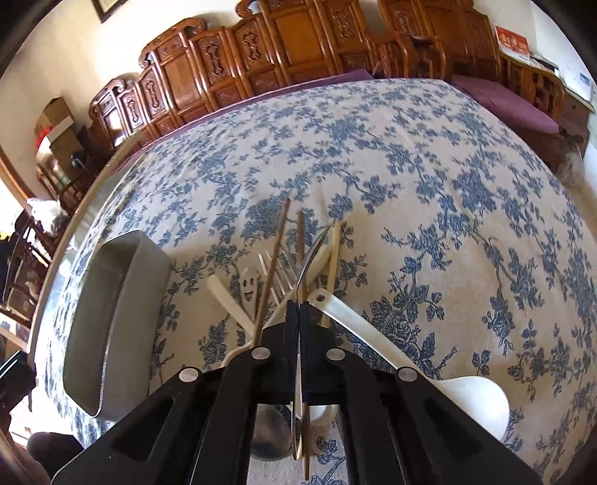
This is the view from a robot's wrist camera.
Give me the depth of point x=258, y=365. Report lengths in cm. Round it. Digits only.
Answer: 7
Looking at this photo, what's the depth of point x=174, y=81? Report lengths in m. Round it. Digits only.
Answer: 0.95
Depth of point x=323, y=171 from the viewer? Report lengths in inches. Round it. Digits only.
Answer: 10
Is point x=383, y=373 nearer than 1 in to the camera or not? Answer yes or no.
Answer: no
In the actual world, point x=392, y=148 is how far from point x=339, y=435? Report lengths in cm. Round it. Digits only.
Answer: 31
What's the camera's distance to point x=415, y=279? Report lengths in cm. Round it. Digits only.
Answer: 16
